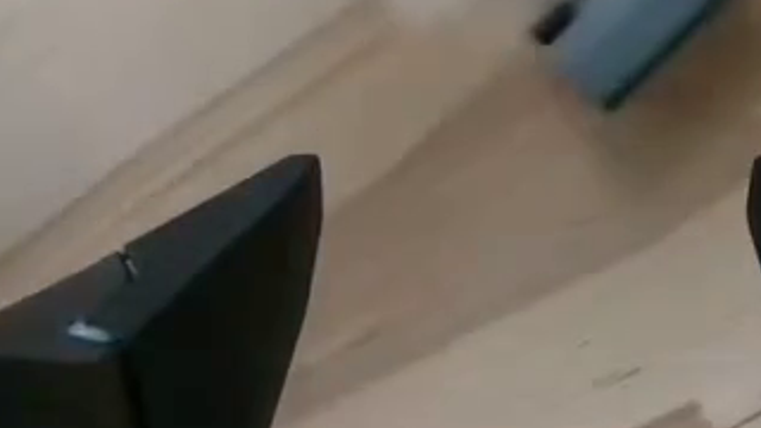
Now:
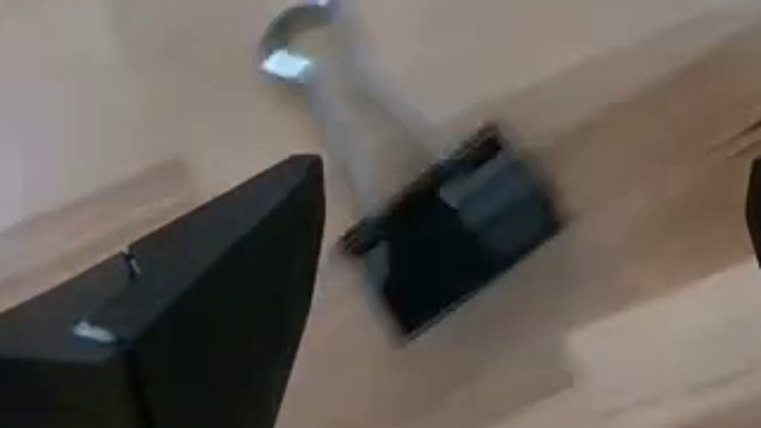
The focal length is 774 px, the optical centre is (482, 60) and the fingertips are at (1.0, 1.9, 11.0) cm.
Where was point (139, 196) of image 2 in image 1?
[342, 34]
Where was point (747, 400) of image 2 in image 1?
out of view
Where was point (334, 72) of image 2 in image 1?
out of view
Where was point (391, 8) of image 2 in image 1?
out of view
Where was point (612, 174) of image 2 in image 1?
out of view
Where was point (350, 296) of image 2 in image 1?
[547, 86]
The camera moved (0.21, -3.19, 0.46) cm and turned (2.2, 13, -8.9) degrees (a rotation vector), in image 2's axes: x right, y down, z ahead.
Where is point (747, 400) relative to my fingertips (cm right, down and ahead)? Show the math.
In image 1: out of view, so can't triangulate
Depth by eye ≈ 14.3 cm
Right of the camera = (x − centre x) × depth ÷ focal length = (747 − 482) × 14.3 ÷ 774 = 4.9 cm
Down from the camera = (y − centre y) × depth ÷ focal length = (400 − 60) × 14.3 ÷ 774 = 6.3 cm
Offset = (right, down, depth) − fingertips = (4.9, 6.3, 14.3) − (1.0, 1.9, 11.0) = (3.9, 4.4, 3.3) cm
Is that point where the fingertips would close? no
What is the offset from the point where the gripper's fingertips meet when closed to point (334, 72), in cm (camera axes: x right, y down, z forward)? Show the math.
In image 1: out of view, so can't triangulate
Depth by eye ≈ 13.1 cm
Right of the camera = (x − centre x) × depth ÷ focal length = (334 − 482) × 13.1 ÷ 774 = -2.5 cm
Down from the camera = (y − centre y) × depth ÷ focal length = (72 − 60) × 13.1 ÷ 774 = 0.2 cm
Offset = (right, down, depth) − fingertips = (-2.5, 0.2, 13.1) − (1.0, 1.9, 11.0) = (-3.5, -1.7, 2.1) cm
Is that point where the fingertips would close? no
